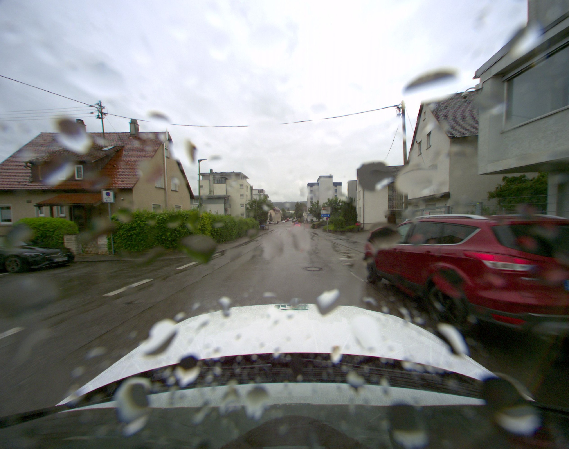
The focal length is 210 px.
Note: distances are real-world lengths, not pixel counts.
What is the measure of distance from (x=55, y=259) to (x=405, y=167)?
56.6 feet

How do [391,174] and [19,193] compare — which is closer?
[19,193]

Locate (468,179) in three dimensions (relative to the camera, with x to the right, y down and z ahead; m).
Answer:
(11.47, -2.74, 13.59)

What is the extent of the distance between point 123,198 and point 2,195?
7977 millimetres

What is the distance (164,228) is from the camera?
1201cm

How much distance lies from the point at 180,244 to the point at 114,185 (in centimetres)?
623

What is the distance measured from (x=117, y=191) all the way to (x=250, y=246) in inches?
378

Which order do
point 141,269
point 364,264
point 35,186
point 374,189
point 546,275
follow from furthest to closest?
point 374,189
point 35,186
point 141,269
point 364,264
point 546,275

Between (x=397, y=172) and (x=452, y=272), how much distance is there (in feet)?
109

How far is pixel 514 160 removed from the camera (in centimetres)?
725

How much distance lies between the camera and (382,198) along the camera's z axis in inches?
1201

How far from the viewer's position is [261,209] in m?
59.8

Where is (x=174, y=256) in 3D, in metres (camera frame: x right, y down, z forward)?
(-6.07, 1.74, 11.35)

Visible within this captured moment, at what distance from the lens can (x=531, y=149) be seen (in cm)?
707

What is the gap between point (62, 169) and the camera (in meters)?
14.3

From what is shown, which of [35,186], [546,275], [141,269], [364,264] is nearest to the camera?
[546,275]

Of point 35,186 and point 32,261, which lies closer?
point 32,261

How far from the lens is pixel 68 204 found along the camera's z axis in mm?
12461

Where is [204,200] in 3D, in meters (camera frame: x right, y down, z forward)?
(-20.68, -5.43, 52.69)

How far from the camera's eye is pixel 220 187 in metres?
58.0

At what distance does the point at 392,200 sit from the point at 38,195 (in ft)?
116

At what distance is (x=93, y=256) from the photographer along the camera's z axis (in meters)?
11.4

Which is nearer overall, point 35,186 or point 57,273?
point 57,273
